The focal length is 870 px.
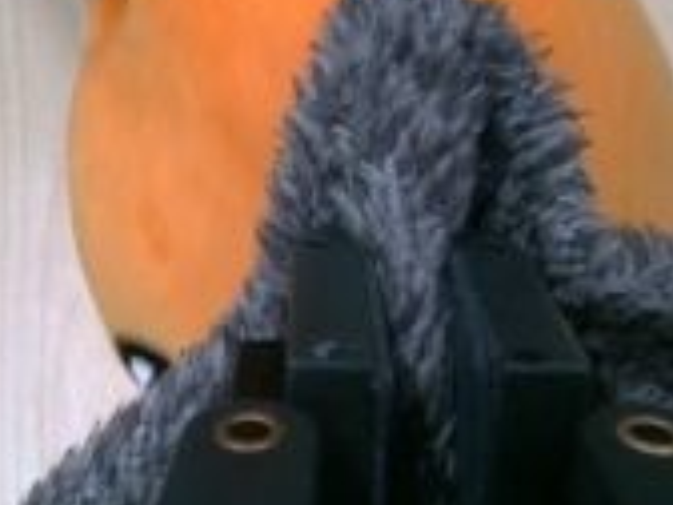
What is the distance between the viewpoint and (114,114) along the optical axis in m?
0.142

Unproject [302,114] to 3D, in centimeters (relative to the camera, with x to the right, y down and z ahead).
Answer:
(-0.4, -1.6, 10.0)

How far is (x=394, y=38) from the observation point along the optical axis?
3.88 inches

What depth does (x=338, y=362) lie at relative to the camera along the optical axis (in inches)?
2.86

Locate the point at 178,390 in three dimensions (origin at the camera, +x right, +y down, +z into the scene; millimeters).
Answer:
(-17, 15, 93)

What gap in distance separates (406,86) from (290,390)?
40mm

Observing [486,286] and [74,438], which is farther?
[74,438]

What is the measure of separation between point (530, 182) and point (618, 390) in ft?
0.082

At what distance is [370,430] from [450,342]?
1.8 centimetres

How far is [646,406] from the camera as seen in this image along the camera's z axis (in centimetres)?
7.3

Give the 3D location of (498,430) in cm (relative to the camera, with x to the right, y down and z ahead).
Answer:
(1.3, 1.5, 7.3)

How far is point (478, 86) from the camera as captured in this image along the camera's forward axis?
3.86 inches

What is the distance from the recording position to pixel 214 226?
126mm

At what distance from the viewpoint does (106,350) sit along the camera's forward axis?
0.695ft

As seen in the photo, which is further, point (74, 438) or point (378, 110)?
point (74, 438)

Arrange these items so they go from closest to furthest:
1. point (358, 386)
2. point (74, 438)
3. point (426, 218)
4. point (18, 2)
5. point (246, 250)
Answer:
1. point (358, 386)
2. point (426, 218)
3. point (246, 250)
4. point (74, 438)
5. point (18, 2)

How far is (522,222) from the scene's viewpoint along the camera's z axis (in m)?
0.099

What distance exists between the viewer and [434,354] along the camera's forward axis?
0.088 metres

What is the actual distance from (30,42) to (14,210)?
0.060 metres

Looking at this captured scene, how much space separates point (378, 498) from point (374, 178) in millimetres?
35

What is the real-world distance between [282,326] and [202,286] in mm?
37

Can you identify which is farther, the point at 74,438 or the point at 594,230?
the point at 74,438

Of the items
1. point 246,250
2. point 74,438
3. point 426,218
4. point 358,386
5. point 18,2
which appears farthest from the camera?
point 18,2
